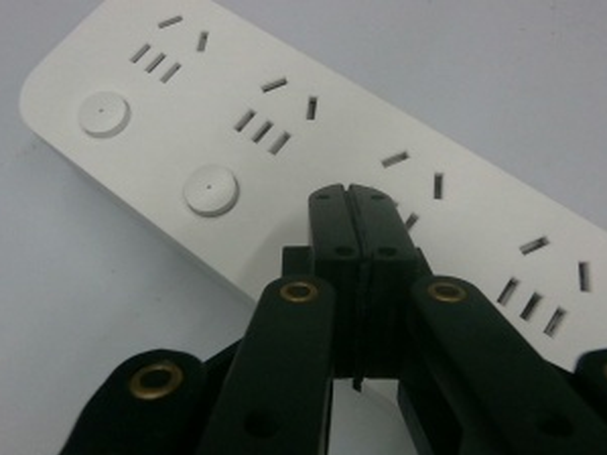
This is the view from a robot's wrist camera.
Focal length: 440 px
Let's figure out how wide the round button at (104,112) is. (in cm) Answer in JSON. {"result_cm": 1.5}
